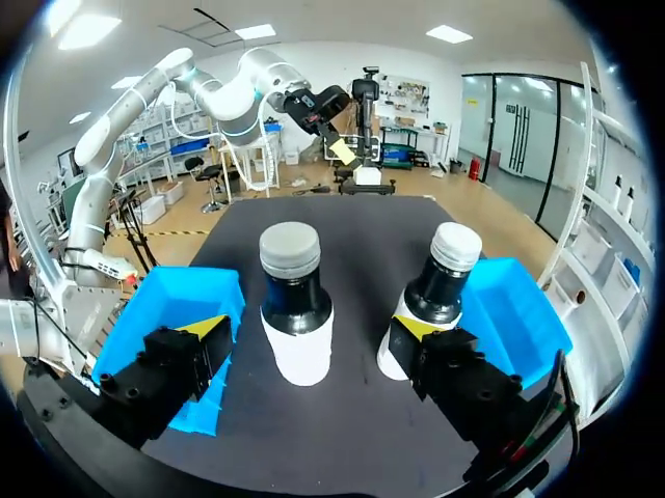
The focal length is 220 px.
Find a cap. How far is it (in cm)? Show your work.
Pixel: (289, 249)
Edge pixels: (260, 250), (320, 250)
Apparent size = 320 - 260 = 60 px
Physical size: about 3.8 cm
Distance from the camera = focal length * physical size / apparent size = 220 * 3.8 / 60 = 13.9 cm
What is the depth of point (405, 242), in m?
0.48
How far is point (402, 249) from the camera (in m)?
0.45
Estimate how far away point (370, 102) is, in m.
1.98
